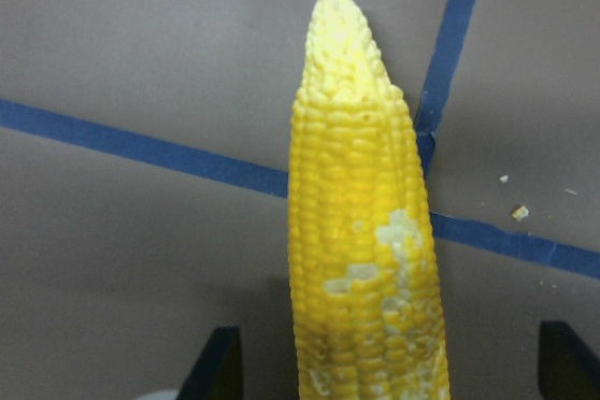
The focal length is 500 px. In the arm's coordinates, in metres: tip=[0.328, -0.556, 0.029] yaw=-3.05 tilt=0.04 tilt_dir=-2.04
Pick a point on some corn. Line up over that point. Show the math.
Corn: at (369, 319)
Going straight down, the gripper lands at: (385, 336)
Gap right in the picture: about -0.006 m
Gap up in the picture: about 0.013 m
Picture right, in the arm's axes = (cos(yaw), sin(yaw)) = (cos(-3.05), sin(-3.05)) = (-0.996, -0.091)
Picture up, in the arm's axes = (-sin(yaw), cos(yaw)) = (0.091, -0.996)
Move = gap right * picture right + gap up * picture up = -0.006 * (-0.996, -0.091) + 0.013 * (0.091, -0.996) = (0.007, -0.012) m
New position = tip + move = (0.328, -0.556) + (0.007, -0.012) = (0.335, -0.568) m
Length of the move = sqrt(0.007^2 + (-0.012)^2) = 0.014 m
Lined up to begin with (within 0.02 m)? 0.014 < 0.02, so yes
